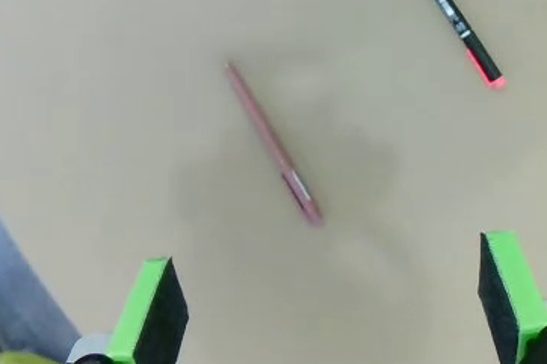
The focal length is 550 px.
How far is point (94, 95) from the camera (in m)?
0.421
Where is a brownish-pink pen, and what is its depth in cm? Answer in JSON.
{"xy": [272, 142], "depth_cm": 41.7}
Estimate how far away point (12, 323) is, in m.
1.366
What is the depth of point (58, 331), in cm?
136.7
